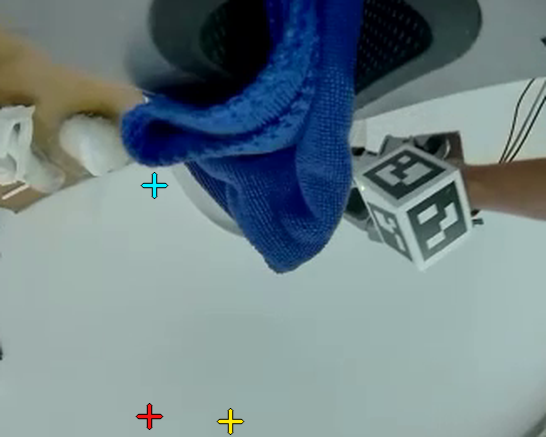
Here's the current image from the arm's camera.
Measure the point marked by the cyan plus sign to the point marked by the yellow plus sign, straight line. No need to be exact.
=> Straight line: 80 cm.
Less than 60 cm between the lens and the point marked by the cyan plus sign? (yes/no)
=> no
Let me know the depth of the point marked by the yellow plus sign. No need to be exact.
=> About 69 cm from the camera.
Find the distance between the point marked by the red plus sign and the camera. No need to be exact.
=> It's roughly 68 cm from the lens.
